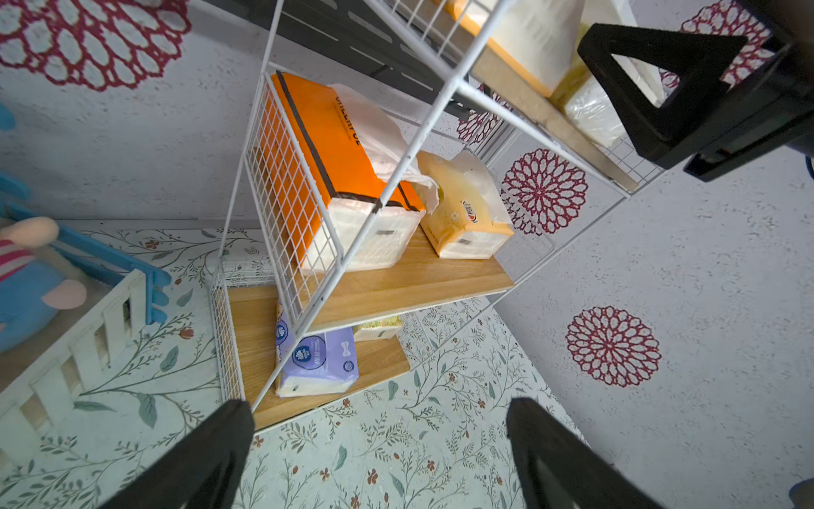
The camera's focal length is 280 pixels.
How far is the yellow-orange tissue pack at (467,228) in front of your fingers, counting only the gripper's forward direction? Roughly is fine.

Roughly 21 cm ahead of the tips.

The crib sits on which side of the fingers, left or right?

From what I can see, left.

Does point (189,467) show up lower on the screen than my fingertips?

Yes.

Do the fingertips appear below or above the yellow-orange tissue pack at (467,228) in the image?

The fingertips appear below the yellow-orange tissue pack at (467,228) in the image.

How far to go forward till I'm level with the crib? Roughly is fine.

It's 18 cm.

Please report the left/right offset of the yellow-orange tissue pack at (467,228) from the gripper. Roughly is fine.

8 cm to the right, approximately.

